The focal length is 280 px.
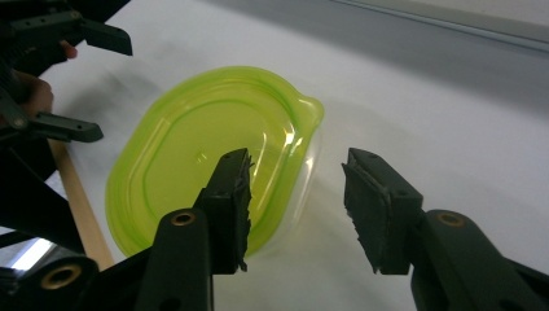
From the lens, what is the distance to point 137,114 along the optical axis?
0.880ft

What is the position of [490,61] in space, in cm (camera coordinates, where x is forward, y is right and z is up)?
(16.5, 12.8, 5.5)

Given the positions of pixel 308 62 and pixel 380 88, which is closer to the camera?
pixel 380 88

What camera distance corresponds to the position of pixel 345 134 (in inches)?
7.07

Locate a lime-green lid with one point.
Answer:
(196, 161)

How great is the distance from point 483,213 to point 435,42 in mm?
115

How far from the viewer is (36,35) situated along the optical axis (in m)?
0.221

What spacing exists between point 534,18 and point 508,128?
0.208 feet

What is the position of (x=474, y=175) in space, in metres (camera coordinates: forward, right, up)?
(0.141, 0.101, -0.010)

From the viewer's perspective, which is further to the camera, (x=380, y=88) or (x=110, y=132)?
(x=110, y=132)

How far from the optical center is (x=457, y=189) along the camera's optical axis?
141 millimetres

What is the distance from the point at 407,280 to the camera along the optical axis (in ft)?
0.431

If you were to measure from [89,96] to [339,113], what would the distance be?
28.4cm

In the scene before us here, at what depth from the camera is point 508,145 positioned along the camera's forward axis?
0.142 metres

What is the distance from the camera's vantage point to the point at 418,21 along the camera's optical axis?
0.197 metres

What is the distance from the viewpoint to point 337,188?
165mm

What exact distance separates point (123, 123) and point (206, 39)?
0.117 meters

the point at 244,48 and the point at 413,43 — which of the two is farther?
the point at 244,48
